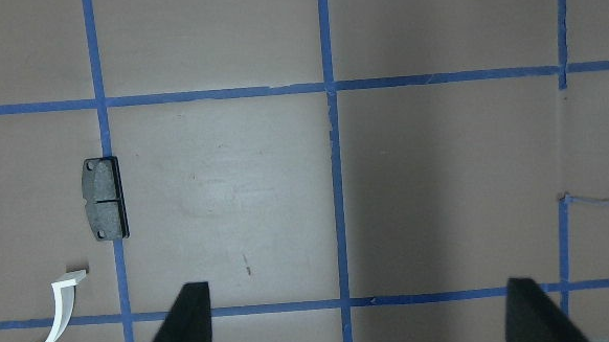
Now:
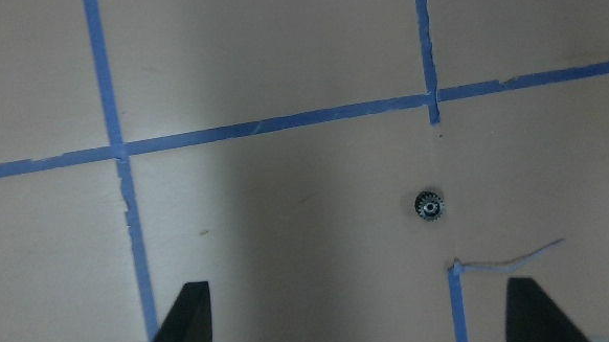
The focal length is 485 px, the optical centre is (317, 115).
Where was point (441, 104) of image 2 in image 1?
[568, 74]
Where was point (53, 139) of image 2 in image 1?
[286, 74]
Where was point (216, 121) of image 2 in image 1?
[400, 72]
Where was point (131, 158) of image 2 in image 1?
[338, 92]
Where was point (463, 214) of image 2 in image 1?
[575, 160]
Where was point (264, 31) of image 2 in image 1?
[443, 9]
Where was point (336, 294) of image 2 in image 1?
[472, 208]
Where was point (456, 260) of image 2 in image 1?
[567, 193]
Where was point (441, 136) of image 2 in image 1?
[565, 99]
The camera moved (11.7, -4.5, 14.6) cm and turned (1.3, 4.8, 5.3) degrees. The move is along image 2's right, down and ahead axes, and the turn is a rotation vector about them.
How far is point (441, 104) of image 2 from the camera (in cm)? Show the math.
Same point in image 1: (568, 74)
Lens distortion: small
With the camera's turn undone = (568, 74) rotated by (-1.3, -4.8, -5.3) degrees = (514, 66)
Parallax in x = 514 - 441 = 73 px
Pixels from centre = 514 - 317 = 197 px
Depth = (focal length * move right - pixels from centre * move ahead) / parallax = (485 * 11.7 - 197 * 14.6) / 73 = (5674.5 - 2876.2) / 73 = 2798.3 / 73 = 38.3 cm
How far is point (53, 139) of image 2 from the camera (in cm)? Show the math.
Same point in image 1: (286, 74)
Lens distortion: small
With the camera's turn undone = (286, 74) rotated by (-1.3, -4.8, -5.3) degrees = (242, 90)
Parallax in x = 242 - 53 = 189 px
Pixels from centre = 242 - 317 = -75 px
Depth = (focal length * move right - pixels from centre * move ahead) / parallax = (485 * 11.7 - (-75) * 14.6) / 189 = (5674.5 - (-1095)) / 189 = 6769.5 / 189 = 35.8 cm
